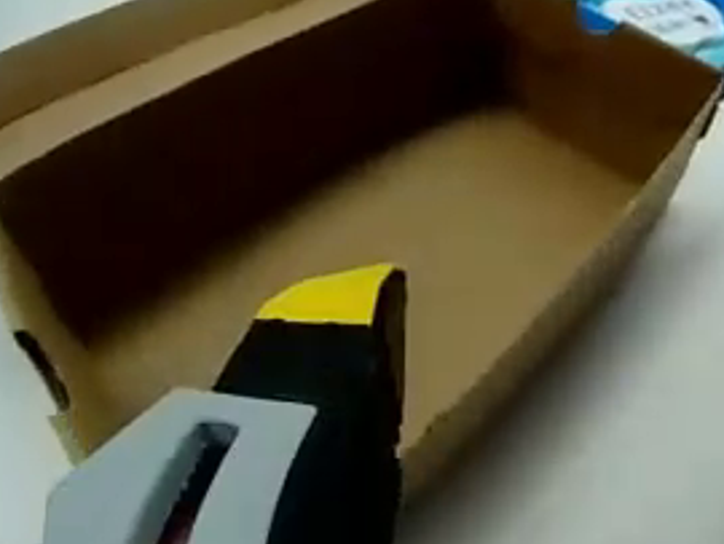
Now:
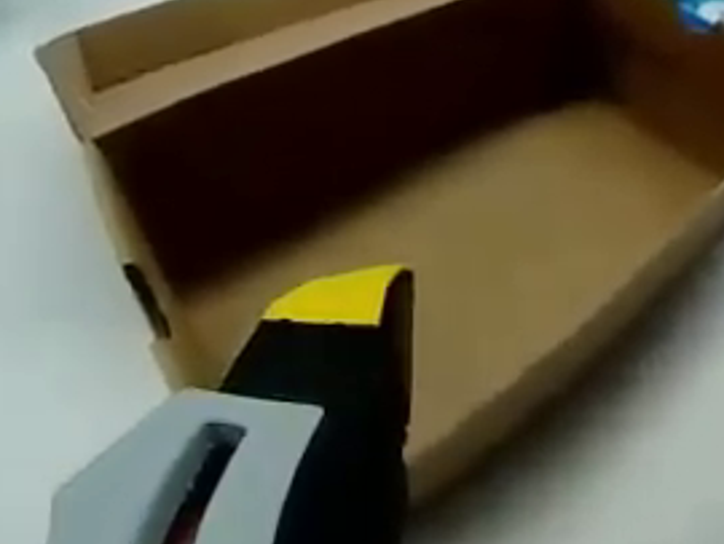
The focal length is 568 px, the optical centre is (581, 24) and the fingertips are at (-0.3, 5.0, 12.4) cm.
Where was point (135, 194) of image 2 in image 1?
[27, 248]
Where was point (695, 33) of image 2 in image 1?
[595, 35]
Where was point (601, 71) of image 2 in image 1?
[503, 77]
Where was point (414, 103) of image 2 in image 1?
[306, 125]
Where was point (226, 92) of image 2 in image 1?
[117, 126]
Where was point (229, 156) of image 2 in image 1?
[118, 198]
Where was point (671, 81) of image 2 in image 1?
[574, 86]
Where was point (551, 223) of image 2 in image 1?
[459, 243]
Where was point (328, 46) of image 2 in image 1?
[219, 69]
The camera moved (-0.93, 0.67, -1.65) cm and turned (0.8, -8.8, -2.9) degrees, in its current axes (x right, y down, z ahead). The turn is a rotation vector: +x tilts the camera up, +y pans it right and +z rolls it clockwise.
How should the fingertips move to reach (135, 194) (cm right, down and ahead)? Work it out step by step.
In image 1: (27, 248)
Lens distortion: too large to triangulate
Depth: about 16.9 cm
Right of the camera: about -18.1 cm
Down from the camera: about 6.9 cm
From the fingertips = (right, down, depth) - fingertips = (-18.1, 6.9, 16.9) - (-0.3, 5.0, 12.4) = (-17.8, 1.9, 4.5) cm
Would the fingertips close on that exact spot? no
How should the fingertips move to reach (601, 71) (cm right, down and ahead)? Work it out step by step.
In image 1: (503, 77)
Lens distortion: too large to triangulate
Depth: about 36.2 cm
Right of the camera = (x - centre x) * depth / focal length = (601 - 581) * 36.2 / 568 = 1.3 cm
Down from the camera = (y - centre y) * depth / focal length = (71 - 24) * 36.2 / 568 = 3.0 cm
From the fingertips = (right, down, depth) - fingertips = (1.3, 3.0, 36.2) - (-0.3, 5.0, 12.4) = (1.6, -2.0, 23.8) cm
Would the fingertips close on that exact spot? no
